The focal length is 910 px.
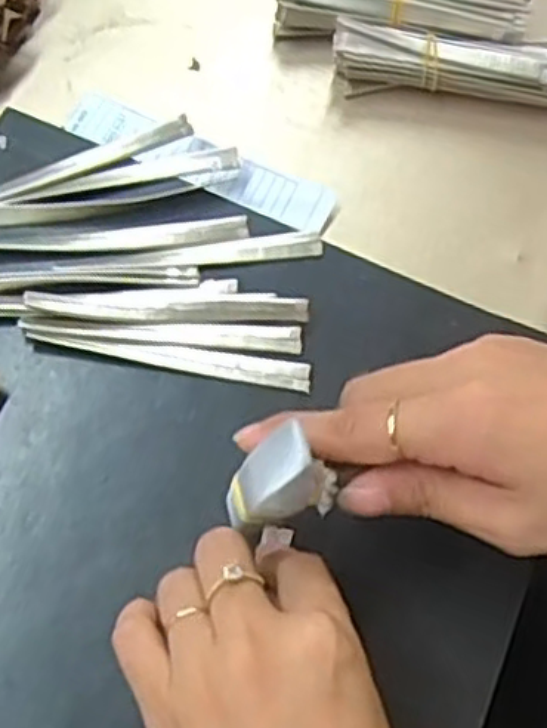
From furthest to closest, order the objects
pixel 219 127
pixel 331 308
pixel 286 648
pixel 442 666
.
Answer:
pixel 219 127, pixel 331 308, pixel 442 666, pixel 286 648

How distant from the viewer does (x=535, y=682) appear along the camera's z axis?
449mm

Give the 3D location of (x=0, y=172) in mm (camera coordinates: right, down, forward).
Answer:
(-130, -91, 423)

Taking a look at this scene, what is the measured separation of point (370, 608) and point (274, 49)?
0.30 m

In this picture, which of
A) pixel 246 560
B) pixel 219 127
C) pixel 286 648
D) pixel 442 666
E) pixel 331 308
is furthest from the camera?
pixel 219 127

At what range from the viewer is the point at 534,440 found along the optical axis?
0.28 meters

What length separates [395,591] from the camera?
0.37m

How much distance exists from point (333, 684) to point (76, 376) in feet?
0.58

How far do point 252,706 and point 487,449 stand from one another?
0.343 ft

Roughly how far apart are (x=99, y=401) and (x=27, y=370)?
0.04 meters

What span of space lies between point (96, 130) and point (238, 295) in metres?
0.13

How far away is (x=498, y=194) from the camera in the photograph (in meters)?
0.47

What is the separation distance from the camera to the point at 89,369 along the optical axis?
39.2 centimetres

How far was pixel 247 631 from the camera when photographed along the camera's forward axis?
0.934 feet

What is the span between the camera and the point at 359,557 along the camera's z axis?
1.218 ft

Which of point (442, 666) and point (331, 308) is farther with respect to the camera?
point (331, 308)

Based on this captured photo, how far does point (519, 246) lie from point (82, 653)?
0.912 ft

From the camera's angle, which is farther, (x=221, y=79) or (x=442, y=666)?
(x=221, y=79)

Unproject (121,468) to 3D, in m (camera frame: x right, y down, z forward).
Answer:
(-0.063, 0.043, 0.377)

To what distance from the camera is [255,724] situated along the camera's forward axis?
0.27 metres

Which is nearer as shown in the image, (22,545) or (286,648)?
(286,648)

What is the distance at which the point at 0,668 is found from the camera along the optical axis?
0.34 m

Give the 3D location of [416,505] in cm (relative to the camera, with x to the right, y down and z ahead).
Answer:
(4.8, 4.7, 31.3)
